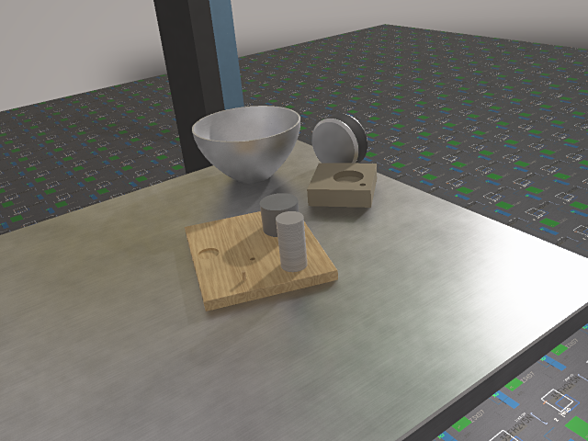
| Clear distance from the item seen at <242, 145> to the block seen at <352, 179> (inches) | 1.7 |
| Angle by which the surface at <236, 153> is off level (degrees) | 74 |
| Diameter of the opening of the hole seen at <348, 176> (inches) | 1.7 |
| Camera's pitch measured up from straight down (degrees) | 62 |
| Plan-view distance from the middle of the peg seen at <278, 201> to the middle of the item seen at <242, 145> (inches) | 8.0 |
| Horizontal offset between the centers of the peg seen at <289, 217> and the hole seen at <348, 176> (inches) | 8.3 |
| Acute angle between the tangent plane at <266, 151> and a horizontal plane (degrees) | 73 |
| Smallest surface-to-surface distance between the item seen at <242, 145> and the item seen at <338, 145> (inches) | 0.9 |
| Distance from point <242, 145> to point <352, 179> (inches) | 6.4 |
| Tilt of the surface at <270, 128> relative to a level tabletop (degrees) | 65 |
